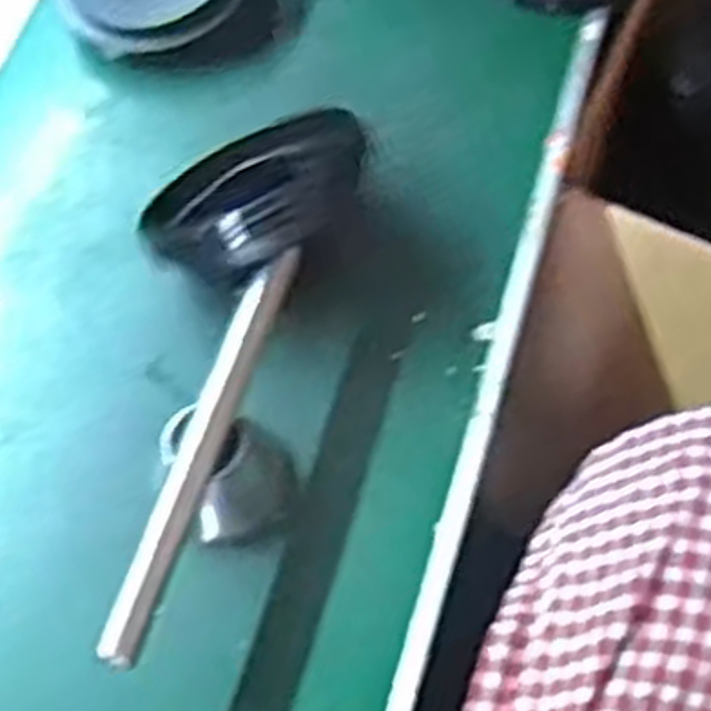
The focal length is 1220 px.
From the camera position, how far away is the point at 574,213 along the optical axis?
0.684 metres

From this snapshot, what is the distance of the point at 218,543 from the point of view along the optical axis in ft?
1.922

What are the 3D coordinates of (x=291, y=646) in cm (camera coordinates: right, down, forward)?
(-2.9, 13.3, 57.3)

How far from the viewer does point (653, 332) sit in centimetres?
68.8

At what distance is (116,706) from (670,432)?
271 mm

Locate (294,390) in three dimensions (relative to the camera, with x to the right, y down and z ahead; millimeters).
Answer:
(-30, 17, 606)

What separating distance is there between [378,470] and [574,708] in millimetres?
184

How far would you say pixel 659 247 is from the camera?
66.9 centimetres

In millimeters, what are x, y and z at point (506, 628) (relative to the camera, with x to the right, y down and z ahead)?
(61, 108, 494)

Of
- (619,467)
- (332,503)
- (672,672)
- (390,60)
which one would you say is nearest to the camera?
(672,672)

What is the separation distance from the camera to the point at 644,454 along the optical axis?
0.511 m

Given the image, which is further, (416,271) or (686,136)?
(686,136)

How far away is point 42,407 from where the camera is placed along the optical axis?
623 millimetres

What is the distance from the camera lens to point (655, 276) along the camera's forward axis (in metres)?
0.676

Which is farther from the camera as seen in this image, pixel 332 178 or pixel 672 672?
pixel 332 178

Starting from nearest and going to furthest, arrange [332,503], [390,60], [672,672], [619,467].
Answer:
[672,672]
[619,467]
[332,503]
[390,60]

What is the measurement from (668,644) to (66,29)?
488 mm

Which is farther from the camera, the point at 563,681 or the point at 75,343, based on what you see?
the point at 75,343

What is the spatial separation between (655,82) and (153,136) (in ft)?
0.999

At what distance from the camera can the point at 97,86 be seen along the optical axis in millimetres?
696

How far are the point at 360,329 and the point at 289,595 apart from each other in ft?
0.442

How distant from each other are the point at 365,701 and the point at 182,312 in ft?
0.696

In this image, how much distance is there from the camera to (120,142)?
68.2 centimetres
